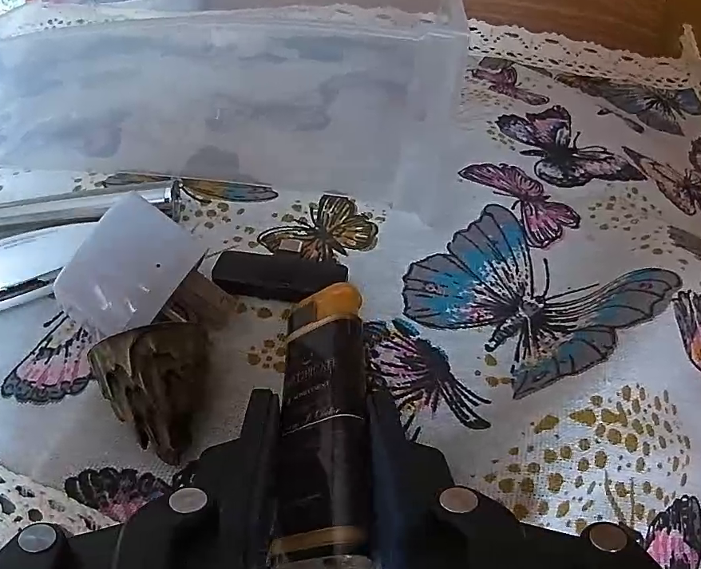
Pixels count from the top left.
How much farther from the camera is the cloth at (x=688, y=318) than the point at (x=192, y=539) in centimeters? about 6.1 centimetres
